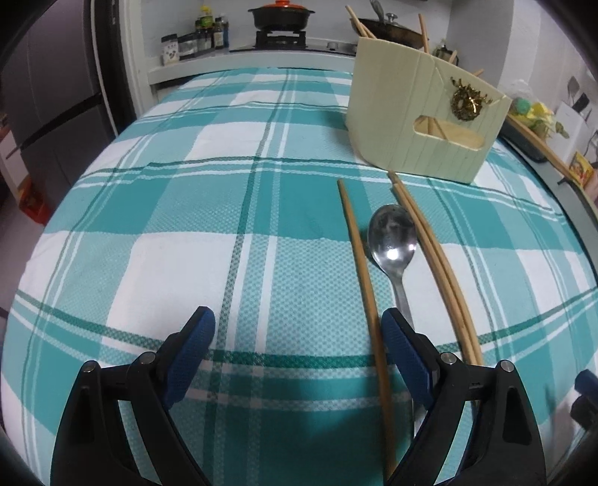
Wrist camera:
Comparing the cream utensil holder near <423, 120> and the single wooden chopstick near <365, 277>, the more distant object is the cream utensil holder.
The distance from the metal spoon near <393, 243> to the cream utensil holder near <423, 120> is 12.9 centimeters.
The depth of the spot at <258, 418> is 8.3 centimeters.
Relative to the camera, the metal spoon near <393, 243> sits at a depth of 13.1 centimeters.
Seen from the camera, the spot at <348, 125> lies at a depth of 25.2 centimeters.
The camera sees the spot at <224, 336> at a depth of 10.7 centimeters.
